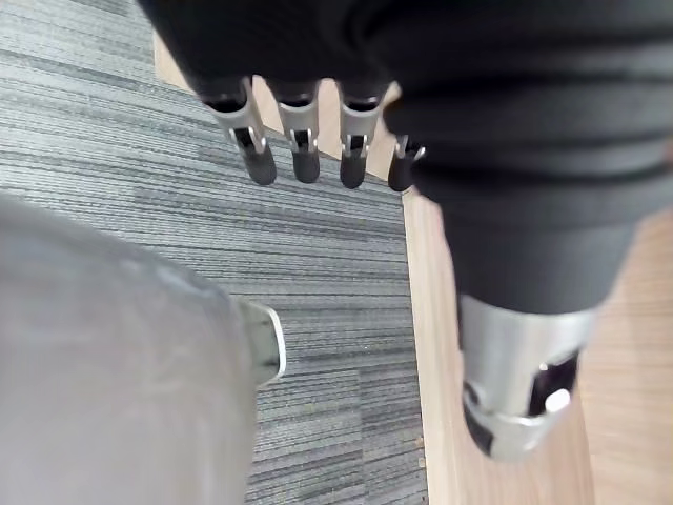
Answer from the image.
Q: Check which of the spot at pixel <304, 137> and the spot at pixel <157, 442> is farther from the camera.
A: The spot at pixel <304, 137>.
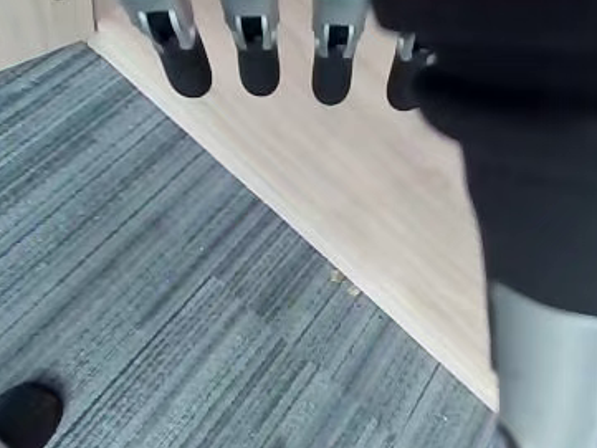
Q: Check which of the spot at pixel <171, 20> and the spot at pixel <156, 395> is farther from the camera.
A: The spot at pixel <156, 395>.
